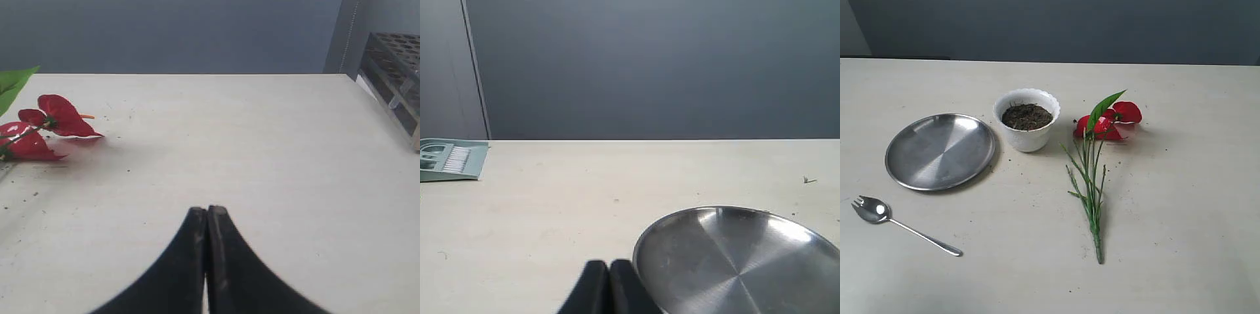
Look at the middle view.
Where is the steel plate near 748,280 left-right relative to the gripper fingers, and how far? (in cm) 13.7 cm right.
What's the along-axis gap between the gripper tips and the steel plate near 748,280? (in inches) 9.3 in.
